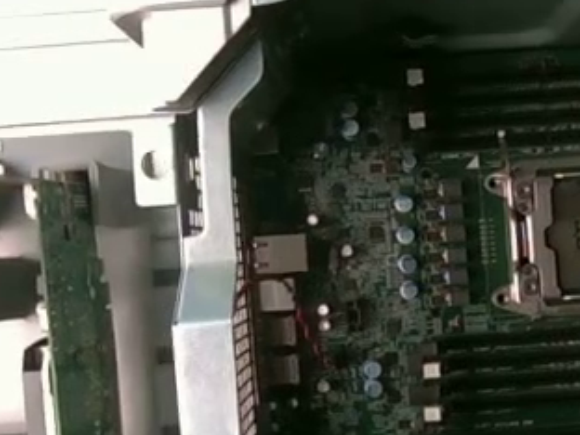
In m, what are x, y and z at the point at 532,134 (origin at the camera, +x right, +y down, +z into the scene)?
(0.117, -0.040, 0.344)

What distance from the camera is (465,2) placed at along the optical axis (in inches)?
11.36

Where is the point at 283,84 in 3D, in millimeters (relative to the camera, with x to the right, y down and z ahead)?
(-2, -52, 293)

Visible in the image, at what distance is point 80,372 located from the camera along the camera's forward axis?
1.059 ft

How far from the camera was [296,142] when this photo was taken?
0.36 m

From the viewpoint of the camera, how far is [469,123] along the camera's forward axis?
347mm

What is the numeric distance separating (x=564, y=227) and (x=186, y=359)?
209mm

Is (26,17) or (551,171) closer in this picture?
(551,171)

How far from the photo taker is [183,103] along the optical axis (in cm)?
22.0

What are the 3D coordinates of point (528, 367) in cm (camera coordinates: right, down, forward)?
(11.5, 7.2, 33.8)

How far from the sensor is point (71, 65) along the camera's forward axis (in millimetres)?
392

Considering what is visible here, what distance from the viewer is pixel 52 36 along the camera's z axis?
15.52 inches

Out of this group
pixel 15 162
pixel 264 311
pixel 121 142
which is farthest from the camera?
pixel 121 142

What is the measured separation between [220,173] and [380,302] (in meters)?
0.15

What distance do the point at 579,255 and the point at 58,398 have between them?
0.783ft

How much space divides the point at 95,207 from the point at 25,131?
8.1cm

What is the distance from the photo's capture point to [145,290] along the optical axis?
37.9 cm

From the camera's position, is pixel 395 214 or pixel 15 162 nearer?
pixel 15 162

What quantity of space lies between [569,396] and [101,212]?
0.775 ft

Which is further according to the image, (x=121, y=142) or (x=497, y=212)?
(x=121, y=142)

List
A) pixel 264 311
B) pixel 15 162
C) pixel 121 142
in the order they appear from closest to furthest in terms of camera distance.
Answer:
pixel 15 162
pixel 264 311
pixel 121 142

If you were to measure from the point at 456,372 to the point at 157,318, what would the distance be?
15.3 cm

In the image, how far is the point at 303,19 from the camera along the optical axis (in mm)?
291
